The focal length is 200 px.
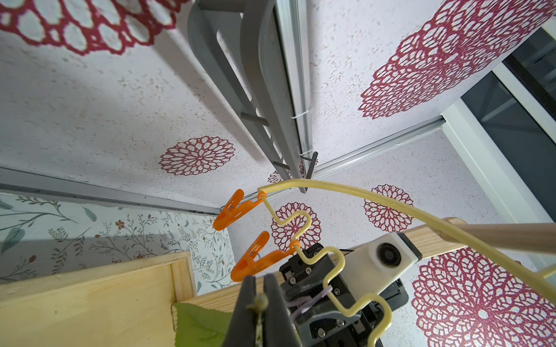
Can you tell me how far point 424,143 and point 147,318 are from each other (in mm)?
988

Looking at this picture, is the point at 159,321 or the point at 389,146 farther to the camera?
the point at 389,146

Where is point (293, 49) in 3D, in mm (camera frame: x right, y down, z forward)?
(16, -133, 229)

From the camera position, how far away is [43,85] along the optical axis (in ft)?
0.620

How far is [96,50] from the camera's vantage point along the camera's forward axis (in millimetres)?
181

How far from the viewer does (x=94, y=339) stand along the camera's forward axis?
267mm

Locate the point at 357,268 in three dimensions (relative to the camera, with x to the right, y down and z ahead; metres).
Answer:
(0.084, 0.096, 0.220)

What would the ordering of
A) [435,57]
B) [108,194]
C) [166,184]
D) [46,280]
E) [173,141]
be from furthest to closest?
1. [166,184]
2. [435,57]
3. [108,194]
4. [173,141]
5. [46,280]

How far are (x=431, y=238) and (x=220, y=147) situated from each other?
42.1cm

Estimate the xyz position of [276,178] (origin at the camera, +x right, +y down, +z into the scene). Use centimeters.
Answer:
(-1.2, 1.8, 78.0)

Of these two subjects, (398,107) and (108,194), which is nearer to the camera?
(108,194)

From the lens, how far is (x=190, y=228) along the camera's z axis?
583 mm

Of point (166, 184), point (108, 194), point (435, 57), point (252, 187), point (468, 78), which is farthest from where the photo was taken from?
point (252, 187)

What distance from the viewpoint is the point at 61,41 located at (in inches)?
6.44

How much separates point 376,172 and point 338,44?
628mm

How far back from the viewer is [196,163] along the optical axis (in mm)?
456

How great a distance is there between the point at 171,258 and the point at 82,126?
274mm

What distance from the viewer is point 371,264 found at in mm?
214

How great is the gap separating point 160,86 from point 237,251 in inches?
29.04

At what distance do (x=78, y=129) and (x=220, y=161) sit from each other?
0.276m

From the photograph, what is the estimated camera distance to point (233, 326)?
2.49 inches

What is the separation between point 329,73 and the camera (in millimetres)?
339
